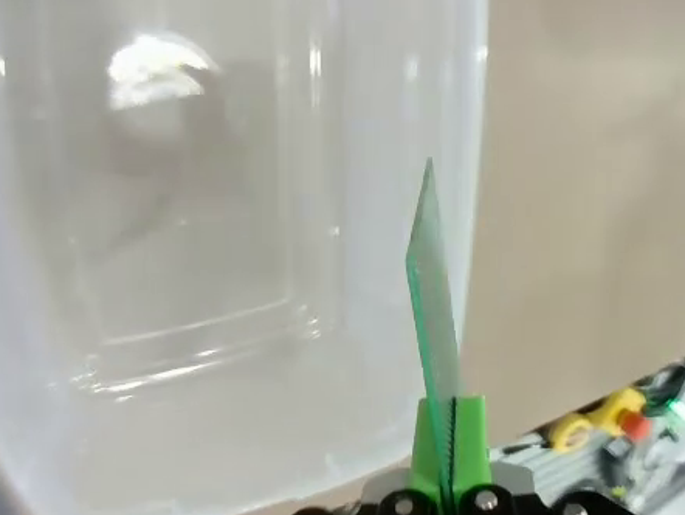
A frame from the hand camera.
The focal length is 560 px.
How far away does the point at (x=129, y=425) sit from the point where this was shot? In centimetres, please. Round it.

32

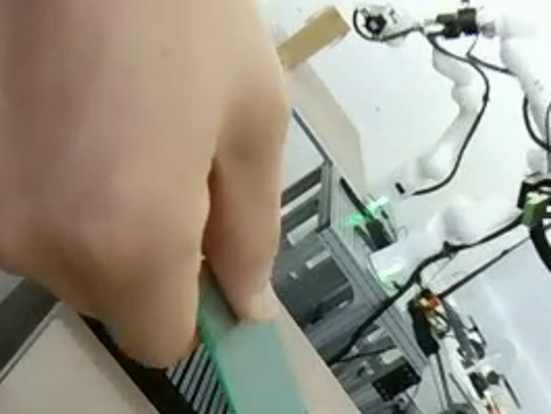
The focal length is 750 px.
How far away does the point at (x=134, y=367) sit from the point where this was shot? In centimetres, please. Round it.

52

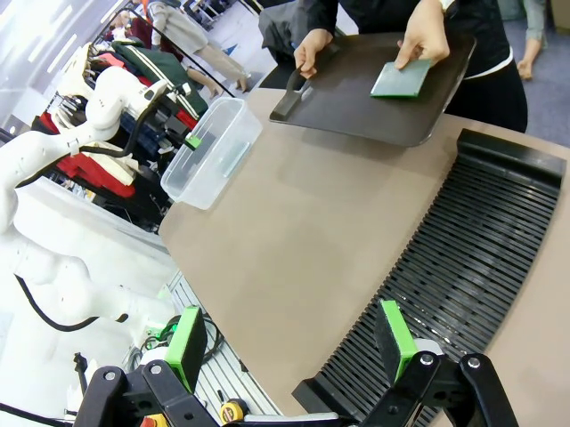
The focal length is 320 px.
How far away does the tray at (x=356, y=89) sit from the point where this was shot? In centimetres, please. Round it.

59

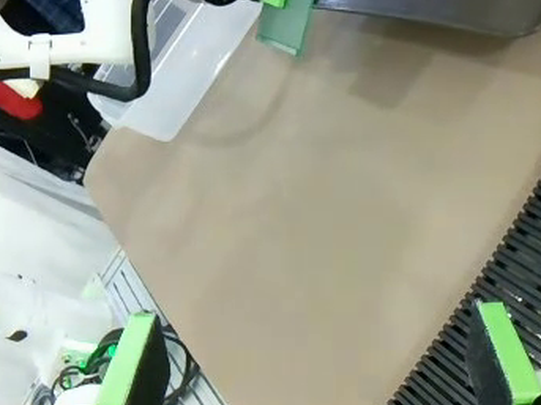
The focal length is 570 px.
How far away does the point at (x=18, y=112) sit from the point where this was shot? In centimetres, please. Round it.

208

